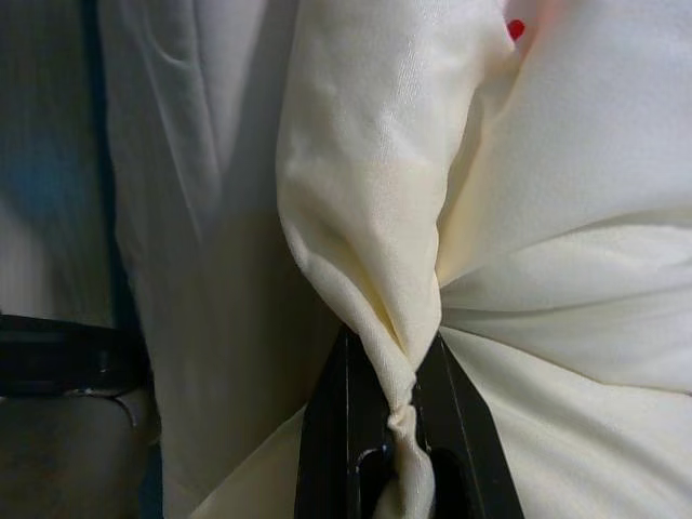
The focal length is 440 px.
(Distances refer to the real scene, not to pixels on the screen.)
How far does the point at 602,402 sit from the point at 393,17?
0.297 feet

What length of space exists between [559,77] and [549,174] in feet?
0.054

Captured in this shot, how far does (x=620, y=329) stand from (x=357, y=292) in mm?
62

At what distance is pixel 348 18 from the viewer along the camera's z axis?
7.4cm

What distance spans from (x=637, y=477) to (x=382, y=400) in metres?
0.068

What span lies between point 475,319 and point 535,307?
1.3 cm

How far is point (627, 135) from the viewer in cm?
7.7

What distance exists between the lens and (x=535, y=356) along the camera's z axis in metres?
0.099

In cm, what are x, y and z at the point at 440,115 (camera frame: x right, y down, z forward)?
(1.6, -2.4, 7.5)

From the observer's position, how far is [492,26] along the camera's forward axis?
0.076 metres

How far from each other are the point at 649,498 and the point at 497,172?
0.078 m

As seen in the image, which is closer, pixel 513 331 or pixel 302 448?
pixel 302 448

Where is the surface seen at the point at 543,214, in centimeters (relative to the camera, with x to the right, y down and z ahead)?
(3.6, -0.7, 8.0)

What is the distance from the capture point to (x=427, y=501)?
0.064 meters

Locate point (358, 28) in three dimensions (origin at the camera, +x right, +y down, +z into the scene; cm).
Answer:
(0.2, -3.8, 7.3)

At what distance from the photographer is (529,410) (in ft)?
0.315

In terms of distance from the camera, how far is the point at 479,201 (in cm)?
8.2

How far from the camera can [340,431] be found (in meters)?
0.065

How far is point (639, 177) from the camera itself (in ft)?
0.261

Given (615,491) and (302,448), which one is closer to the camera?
(302,448)

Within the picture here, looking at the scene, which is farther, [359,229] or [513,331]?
[513,331]
